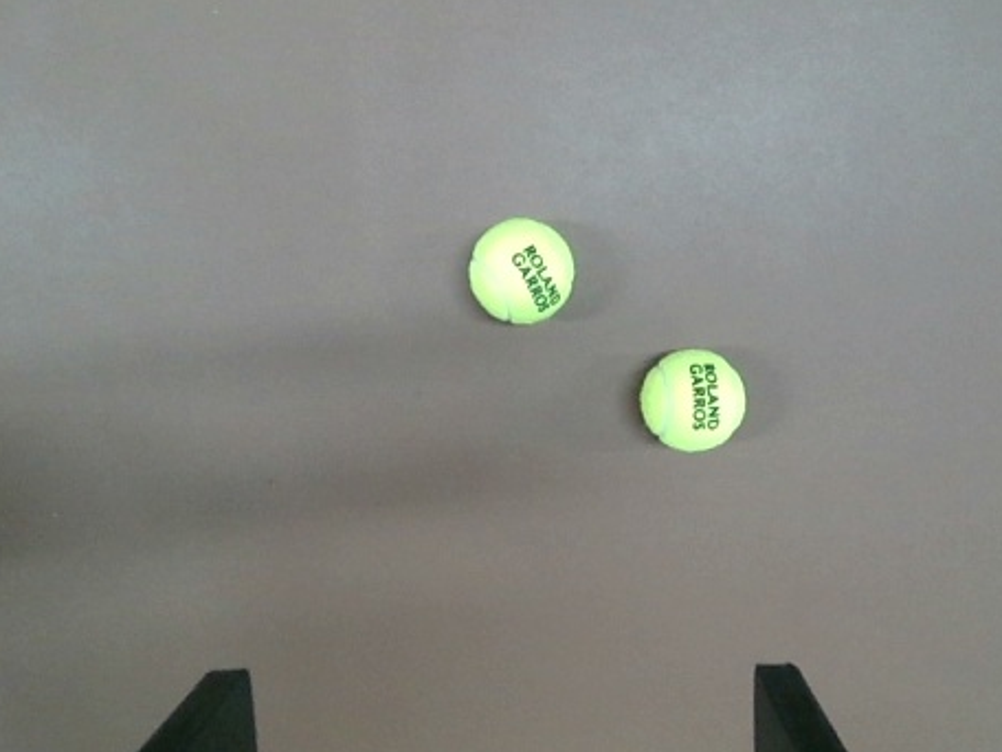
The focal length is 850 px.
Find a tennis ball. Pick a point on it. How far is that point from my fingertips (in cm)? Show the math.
Where the fingertips would meet: pixel (505, 682), depth: about 16.4 cm
Tennis ball: pixel (524, 264), depth: about 53.4 cm
Ahead = object depth - fingertip depth = 53.4 - 16.4 = 37.0 cm
Right of the fingertips: about -1.2 cm
Down from the fingertips: about -12.7 cm
Distance = sqrt(ahead^2 + right^2 + down^2) = sqrt(37.0^2 + (-1.2)^2 + (-12.7)^2) = 39.1 cm
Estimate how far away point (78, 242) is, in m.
0.592
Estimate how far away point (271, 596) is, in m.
0.642
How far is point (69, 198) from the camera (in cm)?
58.6
